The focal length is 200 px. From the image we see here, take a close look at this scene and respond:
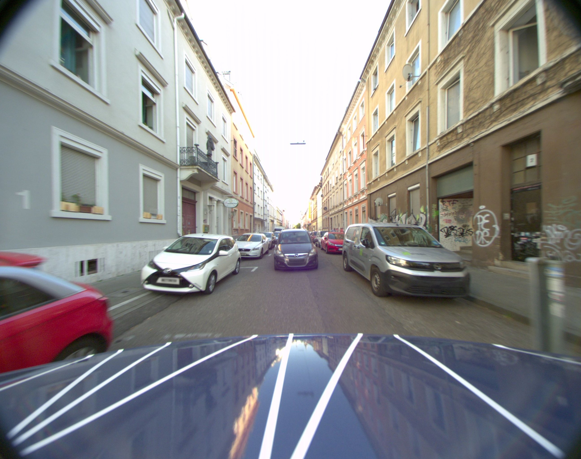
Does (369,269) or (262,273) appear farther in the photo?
(262,273)

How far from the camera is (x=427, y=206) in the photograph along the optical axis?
31.6 ft

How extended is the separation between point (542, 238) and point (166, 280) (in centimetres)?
926

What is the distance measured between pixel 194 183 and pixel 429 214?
1212 cm

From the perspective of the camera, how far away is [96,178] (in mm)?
5949

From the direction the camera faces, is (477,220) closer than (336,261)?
Yes

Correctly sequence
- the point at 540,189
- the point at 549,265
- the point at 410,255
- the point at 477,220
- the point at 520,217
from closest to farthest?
the point at 410,255 < the point at 549,265 < the point at 540,189 < the point at 520,217 < the point at 477,220

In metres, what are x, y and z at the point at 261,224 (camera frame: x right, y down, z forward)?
(-4.90, -1.26, 33.03)

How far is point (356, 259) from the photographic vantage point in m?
6.25

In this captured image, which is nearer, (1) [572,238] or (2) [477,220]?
(1) [572,238]

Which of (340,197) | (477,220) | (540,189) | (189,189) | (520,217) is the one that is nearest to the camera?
(540,189)

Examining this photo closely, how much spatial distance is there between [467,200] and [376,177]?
7.49 m

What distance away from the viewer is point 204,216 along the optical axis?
12.7 metres

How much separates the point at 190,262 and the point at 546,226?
8896 mm

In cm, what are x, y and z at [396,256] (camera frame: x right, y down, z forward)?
(232, 56, 452)

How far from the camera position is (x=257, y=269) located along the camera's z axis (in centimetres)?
917

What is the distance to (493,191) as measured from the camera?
6387 mm

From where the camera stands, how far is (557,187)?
4.83 metres

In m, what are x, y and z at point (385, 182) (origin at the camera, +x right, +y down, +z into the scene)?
(6.47, -3.39, 14.04)

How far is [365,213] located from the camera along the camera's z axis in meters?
19.1

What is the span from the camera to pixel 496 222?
6.27 meters

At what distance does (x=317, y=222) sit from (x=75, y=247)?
57.5 m

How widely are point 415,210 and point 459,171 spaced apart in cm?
341
